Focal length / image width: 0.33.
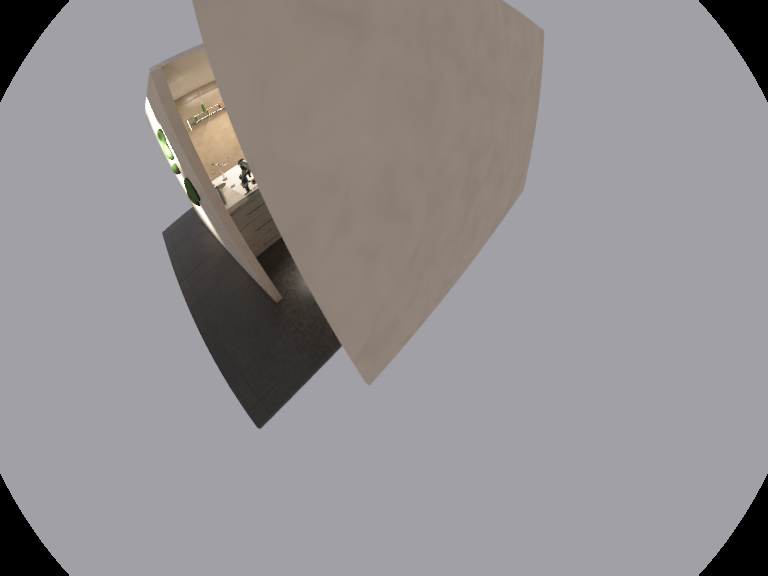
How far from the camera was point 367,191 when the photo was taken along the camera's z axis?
1014mm

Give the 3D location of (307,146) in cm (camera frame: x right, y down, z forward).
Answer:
(-23.9, -44.3, 69.7)

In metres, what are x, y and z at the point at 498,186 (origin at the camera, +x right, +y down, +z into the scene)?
(1.237, -1.097, 2.441)

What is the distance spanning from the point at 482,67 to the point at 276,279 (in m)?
3.094

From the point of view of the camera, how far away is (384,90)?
0.781 meters

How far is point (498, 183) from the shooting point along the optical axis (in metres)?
2.396

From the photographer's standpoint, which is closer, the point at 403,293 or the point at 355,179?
the point at 355,179

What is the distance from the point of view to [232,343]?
2564 mm

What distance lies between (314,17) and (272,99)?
304 mm

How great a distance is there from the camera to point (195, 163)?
1.440m

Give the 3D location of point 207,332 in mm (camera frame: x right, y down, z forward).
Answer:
(-2240, 565, 2697)

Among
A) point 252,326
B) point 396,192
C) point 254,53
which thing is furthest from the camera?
point 252,326

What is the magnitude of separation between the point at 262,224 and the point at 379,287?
2.577 metres

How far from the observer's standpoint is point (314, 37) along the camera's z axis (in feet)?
1.558

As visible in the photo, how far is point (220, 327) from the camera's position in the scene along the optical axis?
2.723 m

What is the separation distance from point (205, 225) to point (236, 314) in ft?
9.714

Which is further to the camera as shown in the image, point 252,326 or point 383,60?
point 252,326

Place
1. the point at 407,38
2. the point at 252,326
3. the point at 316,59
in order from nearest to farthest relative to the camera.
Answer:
the point at 316,59 → the point at 407,38 → the point at 252,326

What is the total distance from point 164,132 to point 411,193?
263.4 cm

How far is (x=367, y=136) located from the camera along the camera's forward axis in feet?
2.806

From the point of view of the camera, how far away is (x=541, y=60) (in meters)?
1.932

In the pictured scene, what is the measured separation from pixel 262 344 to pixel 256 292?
0.792 m

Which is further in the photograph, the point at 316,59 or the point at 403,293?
the point at 403,293
